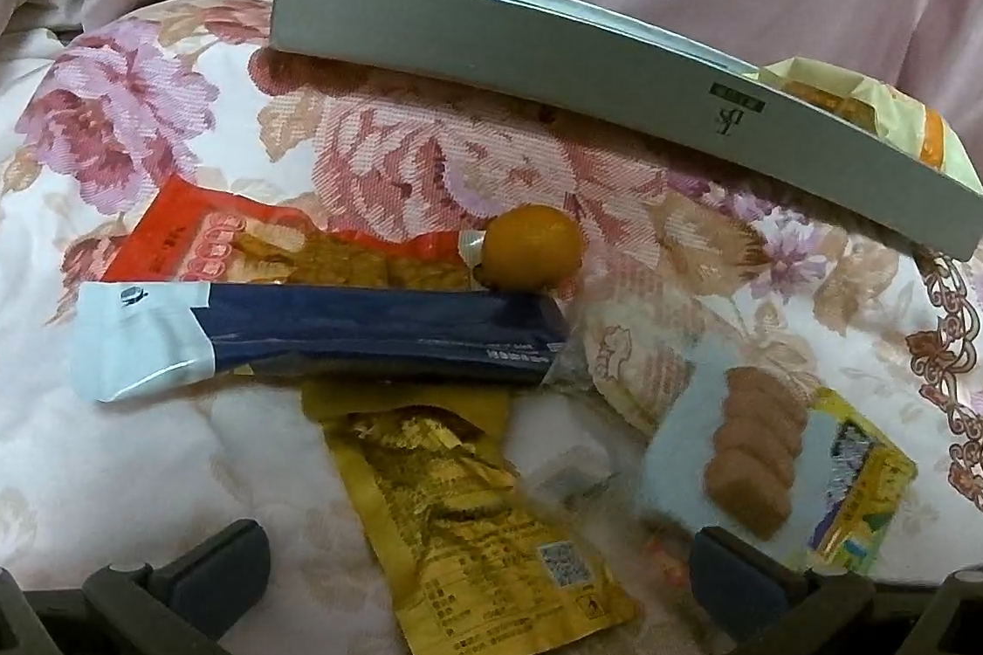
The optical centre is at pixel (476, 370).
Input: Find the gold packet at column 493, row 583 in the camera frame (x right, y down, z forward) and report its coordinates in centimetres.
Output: (0.4, 5.0, 15.2)
